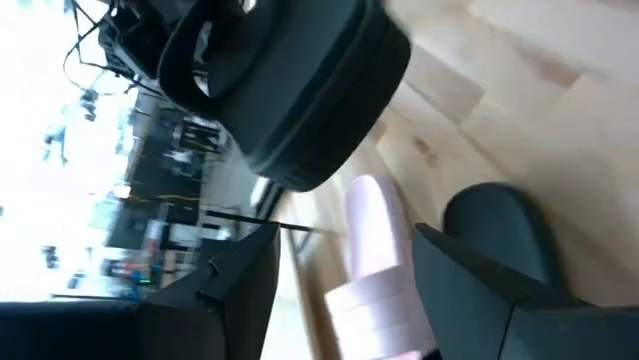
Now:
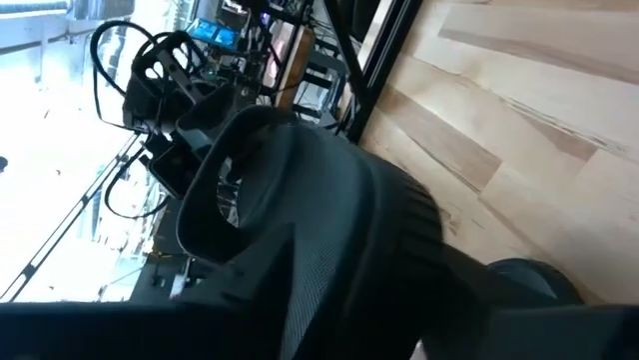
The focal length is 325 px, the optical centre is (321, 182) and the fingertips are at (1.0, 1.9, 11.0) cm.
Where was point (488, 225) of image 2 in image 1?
[464, 155]
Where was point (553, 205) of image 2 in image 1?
[530, 133]
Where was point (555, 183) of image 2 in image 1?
[534, 112]
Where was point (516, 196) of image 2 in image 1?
[495, 126]
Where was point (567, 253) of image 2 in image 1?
[537, 178]
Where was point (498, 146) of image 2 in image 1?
[482, 76]
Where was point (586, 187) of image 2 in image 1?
[564, 114]
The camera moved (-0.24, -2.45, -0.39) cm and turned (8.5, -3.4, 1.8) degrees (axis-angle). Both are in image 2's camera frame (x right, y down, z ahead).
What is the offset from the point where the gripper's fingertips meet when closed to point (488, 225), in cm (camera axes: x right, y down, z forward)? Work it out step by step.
Same point in image 1: (464, 155)
Lens distortion: small
Corrected for the turn = (464, 155) rotated by (-8.5, 3.4, -1.8) degrees = (487, 198)
Disparity in y = 198 − 225 = -27 px
Pixels from centre = 198 − 182 = 16 px
Depth = (focal length × move down − pixels from centre × move ahead) / disparity = (325 × (-2.45) − 16 × (-0.39)) / (-27) = (-796.25 − (-6.24)) / (-27) = -790.01 / (-27) = 29.3 cm
Right of the camera = (x − centre x) × depth / focal length = (488 − 321) × 29.3 / 325 = 15.1 cm
Down from the camera = (y − centre y) × depth / focal length = (225 − 182) × 29.3 / 325 = 3.9 cm
Offset = (right, down, depth) − fingertips = (15.1, 3.9, 29.3) − (1.0, 1.9, 11.0) = (14.1, 2.0, 18.3) cm
Between the fingers? no
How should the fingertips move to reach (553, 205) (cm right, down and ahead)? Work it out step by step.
Same point in image 1: (530, 133)
Lens distortion: small
Corrected for the turn = (530, 133) rotated by (-8.5, 3.4, -1.8) degrees = (554, 174)
Disparity in y = 174 − 205 = -31 px
Pixels from centre = 174 − 182 = -8 px
Depth = (focal length × move down − pixels from centre × move ahead) / disparity = (325 × (-2.45) − (-8) × (-0.39)) / (-31) = (-796.25 − 3.12) / (-31) = -799.37 / (-31) = 25.8 cm
Right of the camera ≈ 18.7 cm
Down from the camera ≈ 1.8 cm
Offset = (right, down, depth) − fingertips = (18.7, 1.8, 25.8) − (1.0, 1.9, 11.0) = (17.7, -0.1, 14.8) cm
Between the fingers? no
